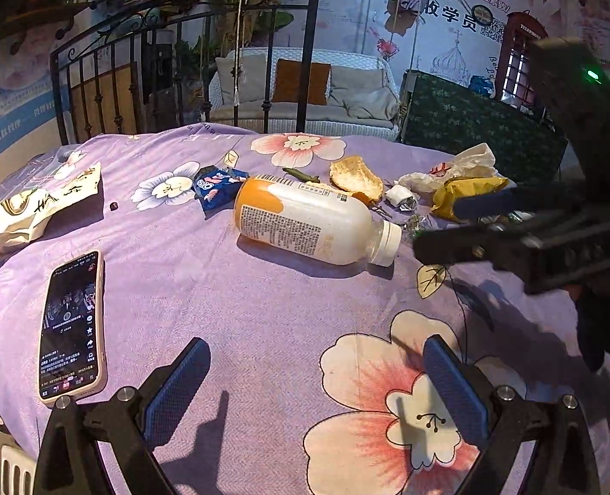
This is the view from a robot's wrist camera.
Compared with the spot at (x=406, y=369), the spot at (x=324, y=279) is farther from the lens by 67 mm.
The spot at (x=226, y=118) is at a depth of 1321 mm.
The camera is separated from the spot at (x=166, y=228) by 280 mm.
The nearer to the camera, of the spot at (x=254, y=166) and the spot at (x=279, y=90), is the spot at (x=254, y=166).
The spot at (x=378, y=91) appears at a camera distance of 1444 mm.
